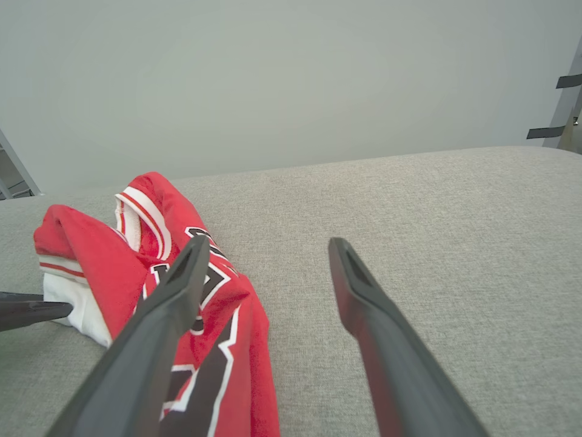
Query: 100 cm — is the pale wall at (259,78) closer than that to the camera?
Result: yes
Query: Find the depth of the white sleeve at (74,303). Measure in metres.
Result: ~0.21 m
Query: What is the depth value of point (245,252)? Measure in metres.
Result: ~0.26 m
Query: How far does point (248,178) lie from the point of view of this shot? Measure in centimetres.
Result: ~41 cm
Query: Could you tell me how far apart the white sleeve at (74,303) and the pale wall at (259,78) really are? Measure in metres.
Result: ~0.49 m
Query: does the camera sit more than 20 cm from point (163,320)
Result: no
